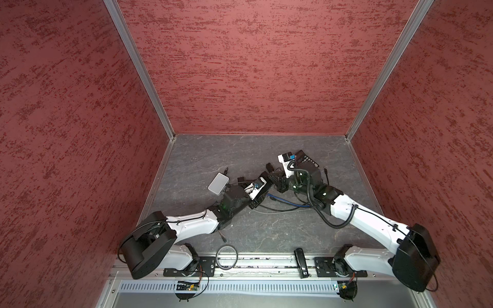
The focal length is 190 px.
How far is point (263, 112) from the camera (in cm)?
112.3
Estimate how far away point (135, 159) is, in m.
0.890
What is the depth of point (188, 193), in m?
0.965
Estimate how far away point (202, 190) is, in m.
0.982
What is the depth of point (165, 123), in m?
1.176
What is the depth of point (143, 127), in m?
0.961
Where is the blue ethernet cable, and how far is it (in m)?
(280, 199), 0.947 m
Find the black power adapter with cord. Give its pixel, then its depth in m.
(230, 185), 0.985 m
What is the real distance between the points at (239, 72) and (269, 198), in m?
0.651
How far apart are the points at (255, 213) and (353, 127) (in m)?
0.841
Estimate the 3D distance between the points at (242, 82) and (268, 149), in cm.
43.1
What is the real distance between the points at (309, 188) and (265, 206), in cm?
37.6
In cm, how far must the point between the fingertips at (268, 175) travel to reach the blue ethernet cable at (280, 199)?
22.7
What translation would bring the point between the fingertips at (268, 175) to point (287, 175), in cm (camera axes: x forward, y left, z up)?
-9.4, -6.4, 1.1
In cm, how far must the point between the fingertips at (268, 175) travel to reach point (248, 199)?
13.2
